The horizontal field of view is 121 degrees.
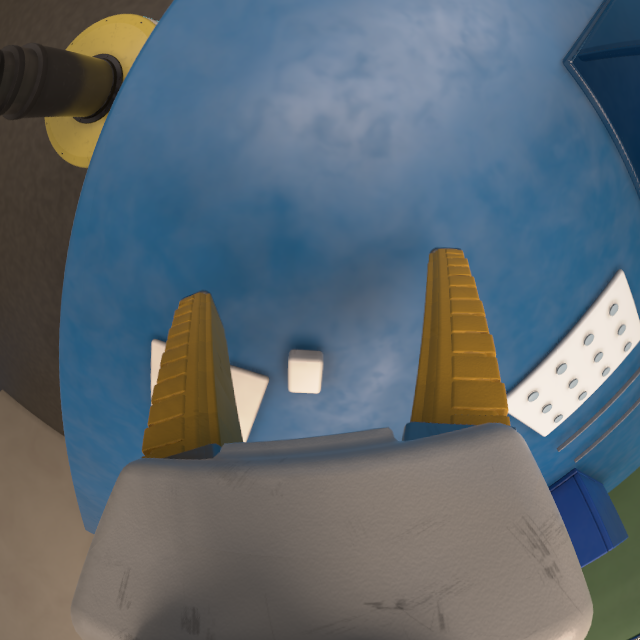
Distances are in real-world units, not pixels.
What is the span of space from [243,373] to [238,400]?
1.47 inches

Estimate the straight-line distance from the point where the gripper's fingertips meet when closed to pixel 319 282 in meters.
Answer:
0.067

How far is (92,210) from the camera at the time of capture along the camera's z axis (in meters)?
0.195

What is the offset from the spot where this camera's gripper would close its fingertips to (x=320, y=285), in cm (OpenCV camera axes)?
(0.0, -1.0, 6.7)

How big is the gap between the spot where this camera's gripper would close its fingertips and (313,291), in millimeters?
70

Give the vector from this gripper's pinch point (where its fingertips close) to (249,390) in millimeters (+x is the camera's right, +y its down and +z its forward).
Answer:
(-68, 85, 114)

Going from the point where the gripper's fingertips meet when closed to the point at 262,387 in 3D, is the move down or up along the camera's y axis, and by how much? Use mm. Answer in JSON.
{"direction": "down", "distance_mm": 81}

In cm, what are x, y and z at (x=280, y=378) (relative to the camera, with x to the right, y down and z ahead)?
(-3.8, 5.6, 28.4)

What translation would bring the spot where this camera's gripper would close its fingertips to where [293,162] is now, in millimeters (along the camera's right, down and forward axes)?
(-18, -90, 19)

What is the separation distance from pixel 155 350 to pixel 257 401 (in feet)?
0.368

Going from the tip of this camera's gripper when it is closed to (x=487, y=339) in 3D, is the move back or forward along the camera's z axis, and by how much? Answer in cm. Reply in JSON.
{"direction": "back", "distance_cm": 8.8}

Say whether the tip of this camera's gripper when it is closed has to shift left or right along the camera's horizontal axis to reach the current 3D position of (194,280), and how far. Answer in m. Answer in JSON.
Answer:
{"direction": "left", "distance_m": 0.103}

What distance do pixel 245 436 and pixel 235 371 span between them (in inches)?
3.88

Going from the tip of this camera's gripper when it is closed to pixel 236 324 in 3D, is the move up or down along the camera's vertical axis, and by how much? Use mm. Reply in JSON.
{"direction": "down", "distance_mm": 21}

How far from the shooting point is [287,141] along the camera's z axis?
0.588 ft

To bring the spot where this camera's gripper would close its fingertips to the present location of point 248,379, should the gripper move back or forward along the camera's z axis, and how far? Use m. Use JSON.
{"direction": "forward", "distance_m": 0.107}

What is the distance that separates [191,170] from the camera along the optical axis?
7.35 inches

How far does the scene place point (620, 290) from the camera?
0.219 m

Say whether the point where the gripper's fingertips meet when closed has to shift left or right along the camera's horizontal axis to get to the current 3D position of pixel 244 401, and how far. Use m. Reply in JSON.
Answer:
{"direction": "left", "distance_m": 0.076}

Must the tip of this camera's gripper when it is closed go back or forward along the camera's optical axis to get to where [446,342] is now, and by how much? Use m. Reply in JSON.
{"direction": "back", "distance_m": 0.084}
